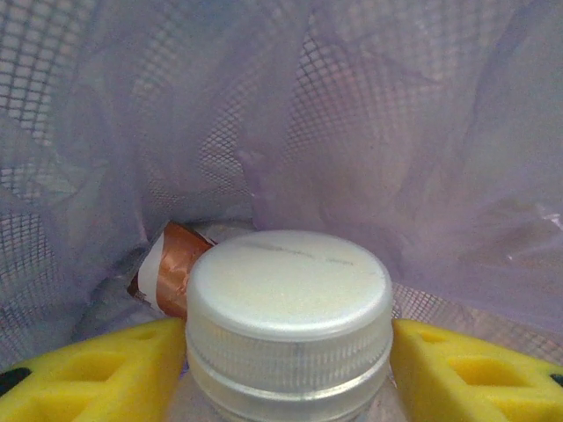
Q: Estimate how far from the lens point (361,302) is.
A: The distance from the camera to point (361,302) is 0.077m.
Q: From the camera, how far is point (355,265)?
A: From the lens, point (355,265) is about 0.090m away.
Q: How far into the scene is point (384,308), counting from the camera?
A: The depth of point (384,308) is 0.079m.
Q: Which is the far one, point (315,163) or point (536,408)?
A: Comparing point (315,163) with point (536,408), the object at greater depth is point (315,163).
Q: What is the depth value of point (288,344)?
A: The range from the camera to point (288,344) is 0.070m.
